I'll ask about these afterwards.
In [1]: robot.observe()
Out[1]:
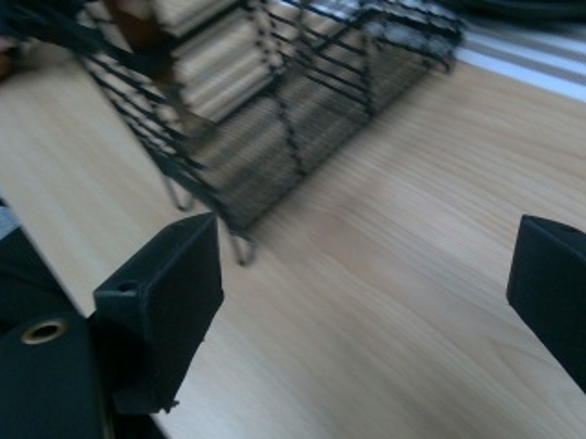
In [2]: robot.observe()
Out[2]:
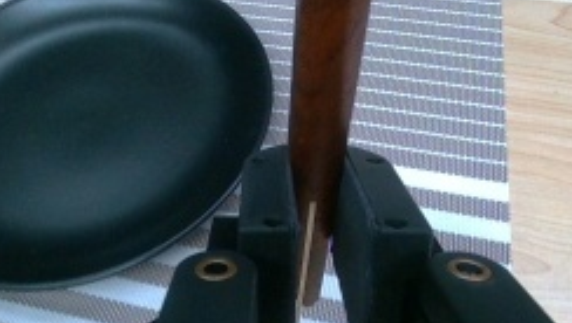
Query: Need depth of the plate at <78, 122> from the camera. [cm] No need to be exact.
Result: Close to 29 cm.
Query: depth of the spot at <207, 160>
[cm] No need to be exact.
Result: Approximately 26 cm.
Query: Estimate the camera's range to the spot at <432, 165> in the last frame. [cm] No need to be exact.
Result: The depth is 27 cm.
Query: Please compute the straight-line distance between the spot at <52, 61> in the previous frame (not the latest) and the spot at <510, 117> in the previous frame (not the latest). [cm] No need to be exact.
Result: Approximately 44 cm.
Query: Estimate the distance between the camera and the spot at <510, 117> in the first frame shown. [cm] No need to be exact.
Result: 25 cm from the camera.
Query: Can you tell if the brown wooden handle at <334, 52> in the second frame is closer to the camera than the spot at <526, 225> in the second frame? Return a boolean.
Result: True
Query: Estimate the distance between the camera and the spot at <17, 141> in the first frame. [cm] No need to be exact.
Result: It's about 35 cm away.
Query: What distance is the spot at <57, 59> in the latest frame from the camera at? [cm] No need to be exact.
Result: 31 cm or so.
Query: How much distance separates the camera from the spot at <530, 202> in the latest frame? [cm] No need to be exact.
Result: Around 26 cm.
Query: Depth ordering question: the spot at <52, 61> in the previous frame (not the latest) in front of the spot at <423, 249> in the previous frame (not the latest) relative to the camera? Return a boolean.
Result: False
